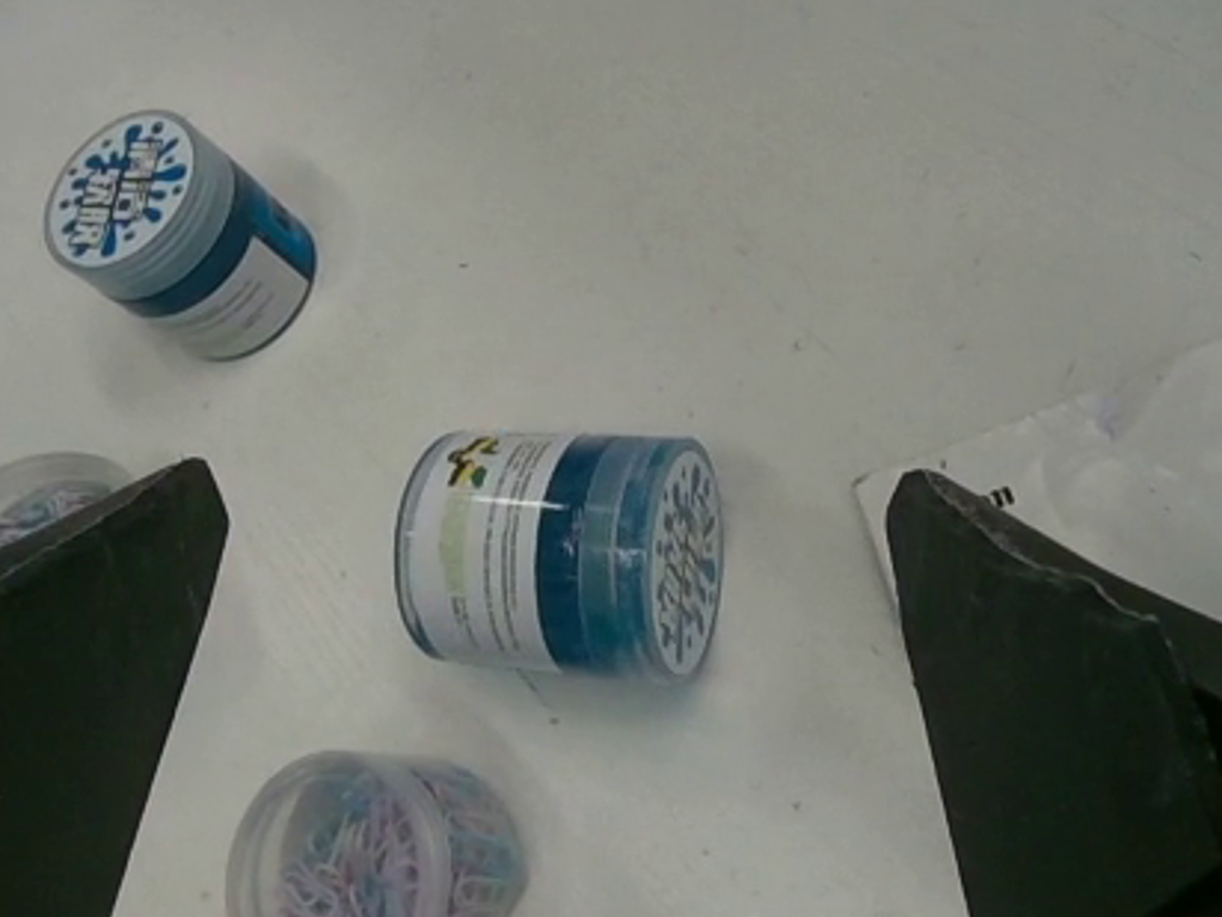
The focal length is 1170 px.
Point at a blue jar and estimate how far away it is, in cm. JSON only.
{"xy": [559, 553], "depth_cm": 28.2}
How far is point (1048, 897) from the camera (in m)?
0.100
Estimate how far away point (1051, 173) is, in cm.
34.9
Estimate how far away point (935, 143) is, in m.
0.367
